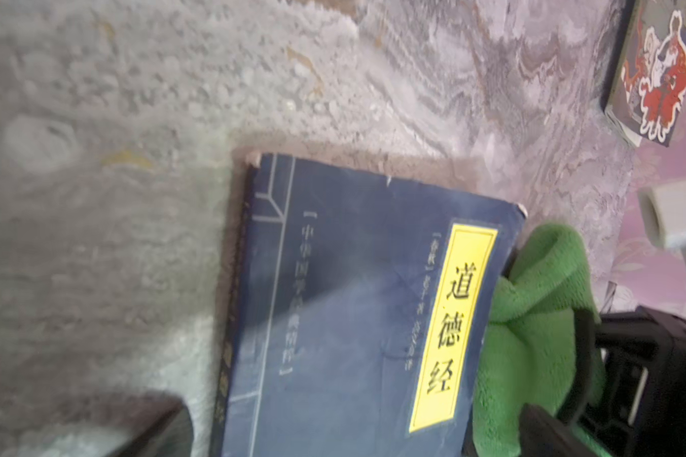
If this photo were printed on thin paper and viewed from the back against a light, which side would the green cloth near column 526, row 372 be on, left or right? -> left
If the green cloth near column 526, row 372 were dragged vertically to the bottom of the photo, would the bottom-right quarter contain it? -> yes
